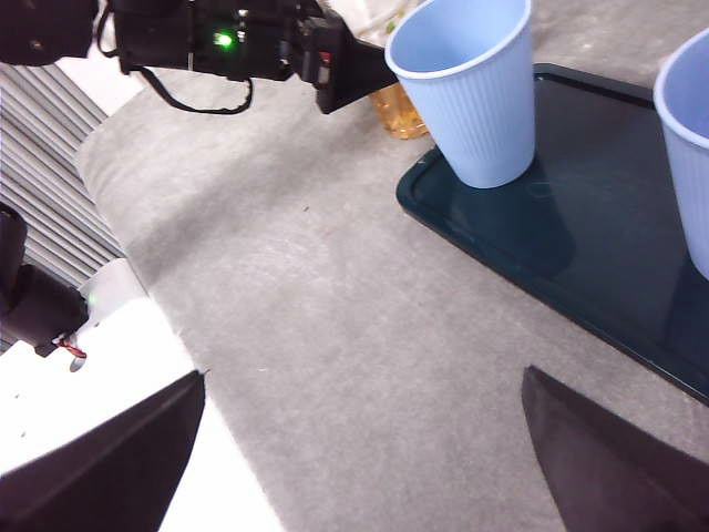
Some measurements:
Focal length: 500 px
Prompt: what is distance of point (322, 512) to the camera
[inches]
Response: 10.8

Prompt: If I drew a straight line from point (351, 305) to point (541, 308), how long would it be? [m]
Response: 0.126

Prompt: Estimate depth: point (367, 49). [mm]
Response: 348

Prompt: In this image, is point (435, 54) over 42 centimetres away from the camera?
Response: no

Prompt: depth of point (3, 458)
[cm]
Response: 41.4

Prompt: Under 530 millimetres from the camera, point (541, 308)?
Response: yes

